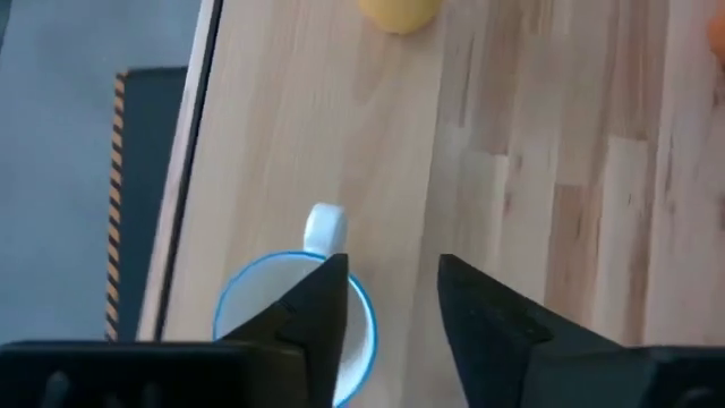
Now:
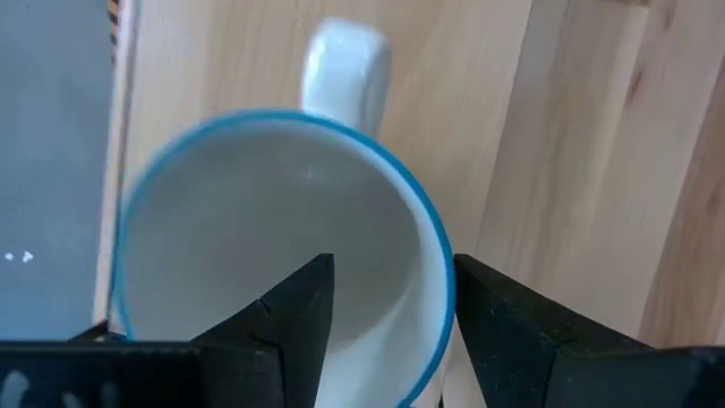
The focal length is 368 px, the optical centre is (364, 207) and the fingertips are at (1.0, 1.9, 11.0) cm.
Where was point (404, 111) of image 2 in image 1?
[360, 230]
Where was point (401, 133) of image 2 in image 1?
[358, 241]
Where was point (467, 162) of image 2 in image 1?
[400, 259]
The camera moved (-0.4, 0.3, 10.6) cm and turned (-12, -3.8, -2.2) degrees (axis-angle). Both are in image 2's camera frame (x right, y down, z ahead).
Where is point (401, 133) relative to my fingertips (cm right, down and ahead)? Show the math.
Same point in image 1: (358, 241)
Lens distortion: small
Without the rotation = (358, 241) rotated by (12, 3.8, 2.2) degrees = (383, 164)
Shift in y = 164 - 133 = 31 px
Pixels from centre = 164 - 207 = -43 px
Depth = (focal length * move down - pixels from centre * move ahead) / shift = (368 * 0.3 - (-43) * 10.6) / 31 = (110.4 - (-455.8)) / 31 = 566.2 / 31 = 18.3 cm
Right of the camera = (x - centre x) * depth / focal length = (401 - 364) * 18.3 / 368 = 1.8 cm
Down from the camera = (y - centre y) * depth / focal length = (133 - 207) * 18.3 / 368 = -3.7 cm
Offset = (right, down, depth) - fingertips = (1.8, -3.7, 18.3) - (1.0, 1.9, 11.0) = (0.8, -5.6, 7.3) cm
Is that point where the fingertips would close? no
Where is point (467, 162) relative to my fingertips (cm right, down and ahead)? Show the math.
Same point in image 1: (400, 259)
Lens distortion: small
Without the rotation = (400, 259) rotated by (12, 3.8, 2.2) degrees = (424, 183)
Shift in x = 424 - 467 = -43 px
Pixels from centre = 424 - 364 = 60 px
Depth = (focal length * move right - pixels from centre * move ahead) / shift = (368 * (-0.4) - 60 * 10.6) / (-43) = (-147.2 - 636) / (-43) = -783.2 / (-43) = 18.2 cm
Right of the camera = (x - centre x) * depth / focal length = (467 - 364) * 18.2 / 368 = 5.1 cm
Down from the camera = (y - centre y) * depth / focal length = (162 - 207) * 18.2 / 368 = -2.2 cm
Offset = (right, down, depth) - fingertips = (5.1, -2.2, 18.2) - (1.0, 1.9, 11.0) = (4.1, -4.1, 7.2) cm
Is that point where the fingertips would close? no
